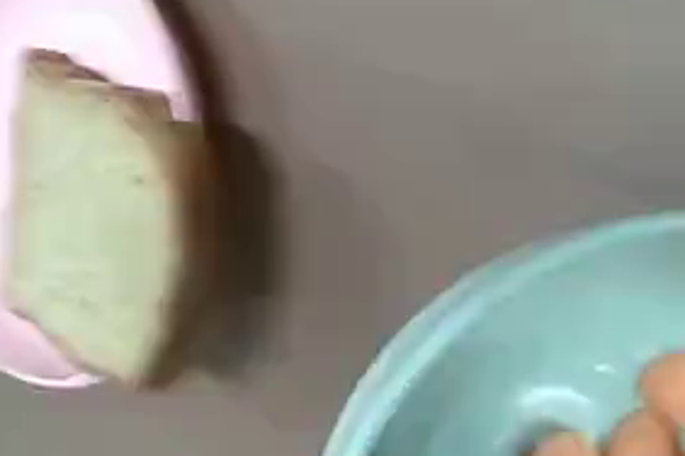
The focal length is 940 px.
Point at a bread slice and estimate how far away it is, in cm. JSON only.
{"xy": [98, 212], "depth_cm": 34.9}
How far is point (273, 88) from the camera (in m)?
0.35
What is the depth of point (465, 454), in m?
0.18
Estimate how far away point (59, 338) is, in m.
0.38
